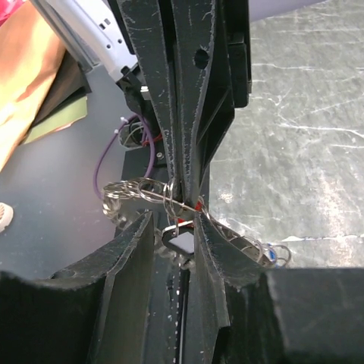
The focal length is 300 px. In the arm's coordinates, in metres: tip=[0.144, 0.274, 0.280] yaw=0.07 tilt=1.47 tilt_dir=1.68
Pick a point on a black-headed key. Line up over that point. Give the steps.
Black-headed key: pixel (180, 242)
Where the gripper would land: (188, 236)
Gap right in the picture ~ -0.006 m
Gap up in the picture ~ -0.002 m
Picture right, in the arm's axes = (cos(yaw), sin(yaw)) = (cos(0.07), sin(0.07)) = (0.998, 0.070)
Picture up, in the arm's axes = (-sin(yaw), cos(yaw)) = (-0.070, 0.998)
Move = gap right * picture right + gap up * picture up = -0.006 * (0.998, 0.070) + (-0.002) * (-0.070, 0.998) = (-0.006, -0.002) m
New position = tip + move = (0.144, 0.274) + (-0.006, -0.002) = (0.138, 0.272) m
Length of the move = sqrt((-0.006)**2 + (-0.002)**2) = 0.006 m
Lined up already (within 0.02 m)? 0.006 < 0.02, so yes
